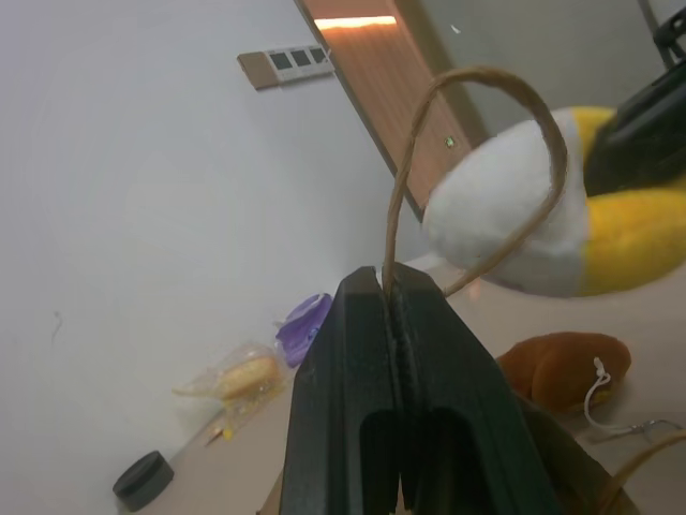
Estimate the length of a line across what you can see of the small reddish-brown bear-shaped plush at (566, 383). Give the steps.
Actual size ≈ 5.4 cm
Edge pixels: (561, 333), (570, 413)
Apparent size = √((570 - 561)² + (413 - 333)²) = 81 px
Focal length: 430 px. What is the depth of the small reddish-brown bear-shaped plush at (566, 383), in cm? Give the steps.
Depth = focal length · actual size / apparent size = 430 · 5.4 / 81 = 28.7 cm
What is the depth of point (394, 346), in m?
0.070
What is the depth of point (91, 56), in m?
0.779
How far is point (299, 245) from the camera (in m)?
0.943
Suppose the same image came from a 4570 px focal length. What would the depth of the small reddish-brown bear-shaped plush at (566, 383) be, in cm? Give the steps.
Depth = focal length · actual size / apparent size = 4570 · 5.4 / 81 = 304.7 cm
